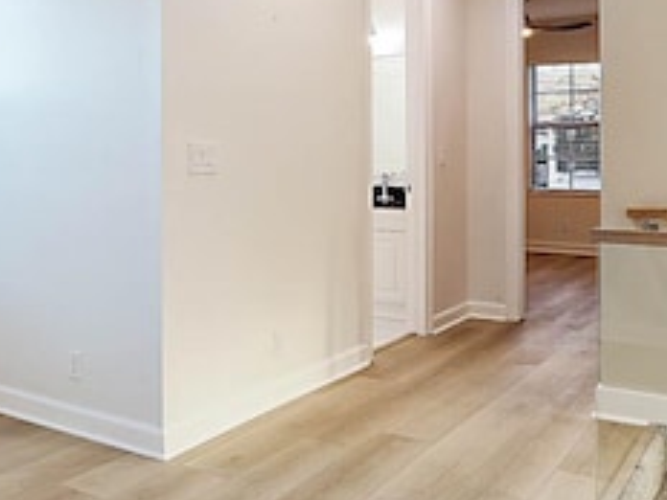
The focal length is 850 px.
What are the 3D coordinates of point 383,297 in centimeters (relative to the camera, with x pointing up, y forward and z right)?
(-30, 611, 30)

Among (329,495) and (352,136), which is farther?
(352,136)

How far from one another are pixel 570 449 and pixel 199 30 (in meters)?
2.31

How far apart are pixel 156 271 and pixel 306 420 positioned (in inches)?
43.0

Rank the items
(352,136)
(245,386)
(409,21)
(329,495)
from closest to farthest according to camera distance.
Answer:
(329,495)
(245,386)
(352,136)
(409,21)

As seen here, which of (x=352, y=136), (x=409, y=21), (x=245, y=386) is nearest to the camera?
(x=245, y=386)

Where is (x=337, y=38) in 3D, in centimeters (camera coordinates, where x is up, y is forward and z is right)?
(114, 455, 1)

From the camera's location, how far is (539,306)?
7239mm

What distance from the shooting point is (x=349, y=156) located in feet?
15.5

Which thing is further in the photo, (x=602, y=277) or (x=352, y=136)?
(x=352, y=136)

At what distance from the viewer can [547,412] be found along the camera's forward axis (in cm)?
435

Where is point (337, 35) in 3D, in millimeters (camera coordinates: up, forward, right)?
(1157, 4550, 7)

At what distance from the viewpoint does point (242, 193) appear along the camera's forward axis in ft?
12.7

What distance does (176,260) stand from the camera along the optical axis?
3450 mm

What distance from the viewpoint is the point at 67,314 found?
3.65 m

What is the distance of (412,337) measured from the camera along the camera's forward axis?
5.82 meters

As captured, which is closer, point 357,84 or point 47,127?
point 47,127

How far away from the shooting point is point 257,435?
12.5 ft

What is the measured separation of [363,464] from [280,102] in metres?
1.69

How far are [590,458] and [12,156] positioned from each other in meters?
2.76

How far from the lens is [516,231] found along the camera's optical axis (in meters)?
6.42

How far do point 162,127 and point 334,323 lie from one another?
1764 millimetres

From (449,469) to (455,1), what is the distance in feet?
12.2
